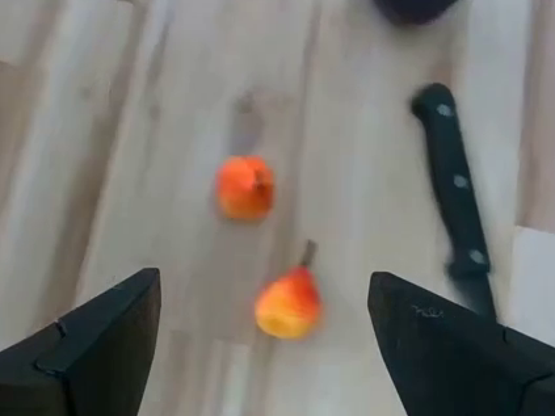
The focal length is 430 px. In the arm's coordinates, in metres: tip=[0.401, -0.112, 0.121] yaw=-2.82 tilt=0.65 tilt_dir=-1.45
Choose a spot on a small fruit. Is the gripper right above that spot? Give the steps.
Small fruit: at (289, 307)
Where the gripper would land: (216, 319)
Offset right in the picture: about 0.029 m
Offset up in the picture: about 0.004 m
Picture right, in the arm's axes = (cos(yaw), sin(yaw)) = (cos(-2.82), sin(-2.82)) = (-0.949, -0.316)
Picture up, in the arm's axes = (-sin(yaw), cos(yaw)) = (0.316, -0.949)
Move = offset right * picture right + offset up * picture up = 0.029 * (-0.949, -0.316) + 0.004 * (0.316, -0.949) = (-0.026, -0.013) m
Target = tip + move = (0.401, -0.112) + (-0.026, -0.013) = (0.375, -0.125) m
Length of the move = sqrt((-0.026)^2 + (-0.013)^2) = 0.029 m
Lined up (within 0.02 m)? 0.029 >= 0.02, so no
